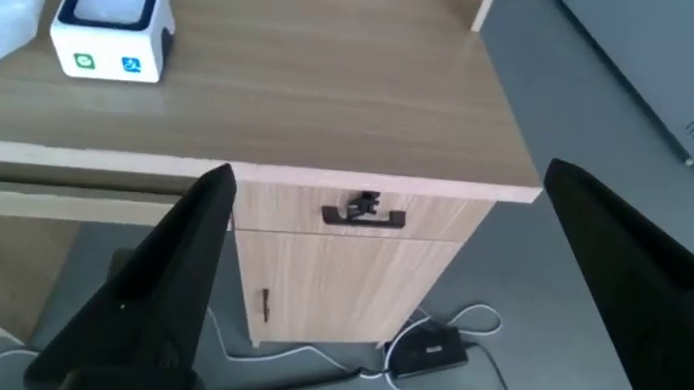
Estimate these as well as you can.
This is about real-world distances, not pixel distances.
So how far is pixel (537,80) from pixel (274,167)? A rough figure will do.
200 centimeters.

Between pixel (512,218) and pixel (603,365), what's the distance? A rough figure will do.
52 centimeters.

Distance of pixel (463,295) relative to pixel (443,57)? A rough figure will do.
80 centimeters.

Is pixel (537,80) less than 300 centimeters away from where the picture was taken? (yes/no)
Yes.

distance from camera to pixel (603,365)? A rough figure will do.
112 centimeters.

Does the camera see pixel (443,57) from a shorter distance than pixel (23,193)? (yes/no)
No.

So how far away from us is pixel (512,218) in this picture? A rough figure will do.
139 centimeters.

